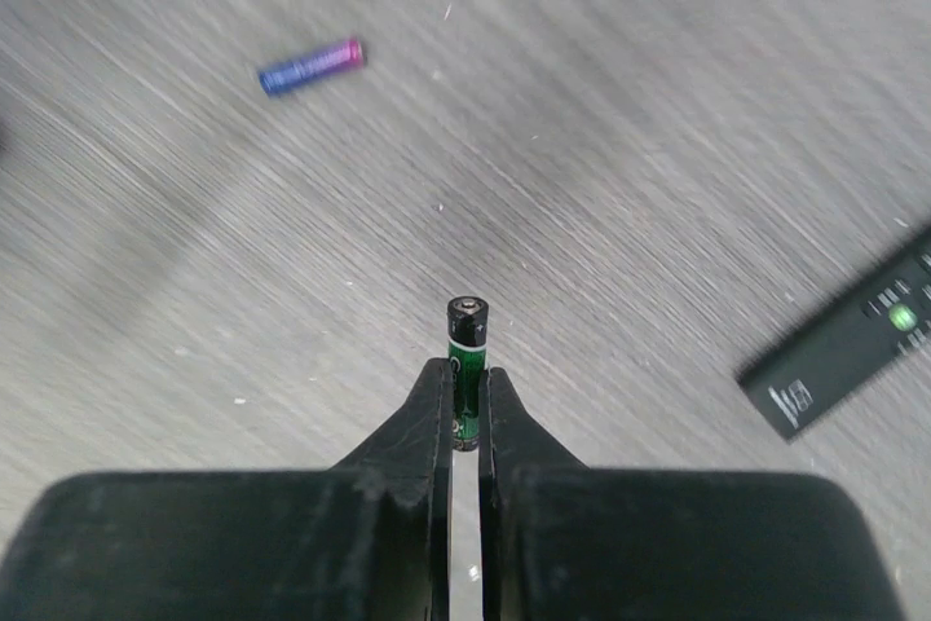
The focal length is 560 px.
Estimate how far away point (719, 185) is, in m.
0.245
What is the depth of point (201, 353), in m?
0.258
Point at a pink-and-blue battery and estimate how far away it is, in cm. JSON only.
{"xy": [334, 58], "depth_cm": 22.8}
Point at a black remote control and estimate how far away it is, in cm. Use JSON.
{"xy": [878, 322], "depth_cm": 24.7}
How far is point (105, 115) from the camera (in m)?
0.235
